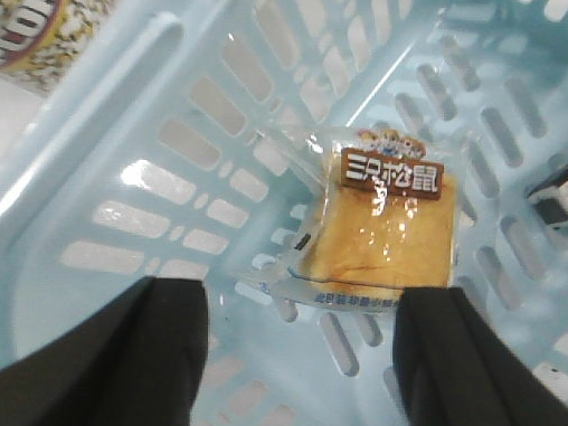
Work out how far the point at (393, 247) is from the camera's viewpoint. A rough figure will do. Measured from the camera, the point at (393, 247) is 274 mm away.
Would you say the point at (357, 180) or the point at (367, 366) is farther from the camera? Of the point at (357, 180) and the point at (367, 366), the more distant from the viewpoint is the point at (367, 366).
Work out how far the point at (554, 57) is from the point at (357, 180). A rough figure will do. The distance from the point at (554, 57) to the point at (357, 180) is 157 mm.
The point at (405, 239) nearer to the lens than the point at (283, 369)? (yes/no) yes
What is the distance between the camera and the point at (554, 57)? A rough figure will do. From the lens, the point at (554, 57) is about 316 mm away.
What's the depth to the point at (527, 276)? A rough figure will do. In camera coordinates, the point at (527, 276) has a depth of 306 mm.
